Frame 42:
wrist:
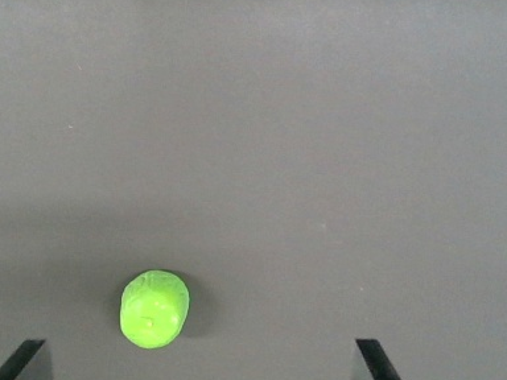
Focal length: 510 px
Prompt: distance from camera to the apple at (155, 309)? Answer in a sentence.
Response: The apple at (155, 309) has a depth from the camera of 50.7 centimeters.

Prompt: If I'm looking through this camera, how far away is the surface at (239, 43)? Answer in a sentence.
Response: From where the picture was taken, the surface at (239, 43) is about 52.1 centimeters away.

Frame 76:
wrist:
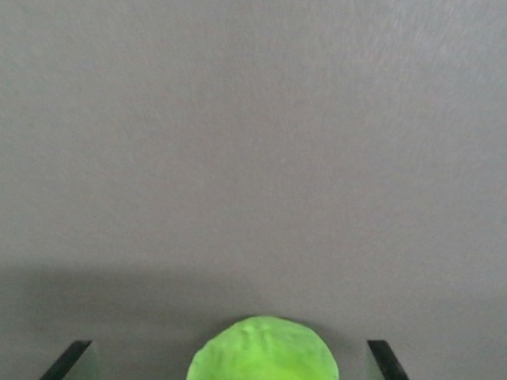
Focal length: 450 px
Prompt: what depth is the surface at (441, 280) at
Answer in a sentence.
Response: From the look of it, the surface at (441, 280) is 23.5 centimeters from the camera.

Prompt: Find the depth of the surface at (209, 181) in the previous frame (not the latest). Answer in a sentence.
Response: The estimated depth of the surface at (209, 181) in the previous frame (not the latest) from the camera is 55.2 centimeters.

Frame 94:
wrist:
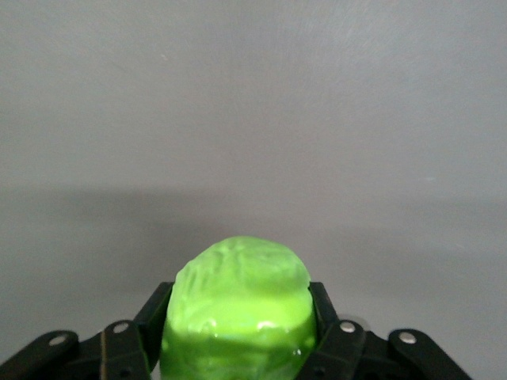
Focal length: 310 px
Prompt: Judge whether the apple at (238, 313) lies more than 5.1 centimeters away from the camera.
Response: yes

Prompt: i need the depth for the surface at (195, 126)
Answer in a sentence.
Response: The surface at (195, 126) has a depth from the camera of 31.0 centimeters.

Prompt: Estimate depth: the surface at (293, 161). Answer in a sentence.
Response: Looking through the camera, the surface at (293, 161) is about 31.9 centimeters away.

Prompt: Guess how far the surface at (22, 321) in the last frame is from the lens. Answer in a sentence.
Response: From the look of it, the surface at (22, 321) in the last frame is 36.5 centimeters from the camera.

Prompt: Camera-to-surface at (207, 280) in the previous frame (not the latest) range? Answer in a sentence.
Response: Measured from the camera, the surface at (207, 280) in the previous frame (not the latest) is 23.6 centimeters away.

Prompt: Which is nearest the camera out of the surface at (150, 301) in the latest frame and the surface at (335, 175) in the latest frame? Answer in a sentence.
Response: Between the surface at (150, 301) in the latest frame and the surface at (335, 175) in the latest frame, the one more in the foreground is the surface at (150, 301) in the latest frame.

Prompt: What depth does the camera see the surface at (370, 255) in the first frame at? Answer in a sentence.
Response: The estimated depth of the surface at (370, 255) in the first frame from the camera is 57.8 centimeters.

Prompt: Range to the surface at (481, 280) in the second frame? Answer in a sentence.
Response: Measured from the camera, the surface at (481, 280) in the second frame is 23.4 centimeters away.

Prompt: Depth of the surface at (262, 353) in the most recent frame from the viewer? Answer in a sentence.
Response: The distance from the camera to the surface at (262, 353) in the most recent frame is 12.2 centimeters.

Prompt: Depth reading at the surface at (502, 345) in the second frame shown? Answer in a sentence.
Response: From where the picture was taken, the surface at (502, 345) in the second frame shown is about 23.6 centimeters away.

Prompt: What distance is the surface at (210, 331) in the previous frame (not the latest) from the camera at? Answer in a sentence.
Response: The camera sees the surface at (210, 331) in the previous frame (not the latest) at a depth of 23.7 centimeters.

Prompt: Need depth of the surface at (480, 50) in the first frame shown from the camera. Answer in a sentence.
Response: In camera coordinates, the surface at (480, 50) in the first frame shown has a depth of 53.4 centimeters.

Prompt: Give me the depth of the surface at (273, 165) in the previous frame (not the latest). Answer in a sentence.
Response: Along the camera's viewing axis, the surface at (273, 165) in the previous frame (not the latest) is 23.2 centimeters out.

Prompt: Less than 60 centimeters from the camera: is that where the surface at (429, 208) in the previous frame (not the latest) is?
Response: yes

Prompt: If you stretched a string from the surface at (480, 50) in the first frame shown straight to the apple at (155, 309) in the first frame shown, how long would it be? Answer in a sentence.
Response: The direct distance between the surface at (480, 50) in the first frame shown and the apple at (155, 309) in the first frame shown works out to 42.3 centimeters.

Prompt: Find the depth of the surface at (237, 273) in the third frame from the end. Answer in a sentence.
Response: The distance from the camera to the surface at (237, 273) in the third frame from the end is 57.7 centimeters.

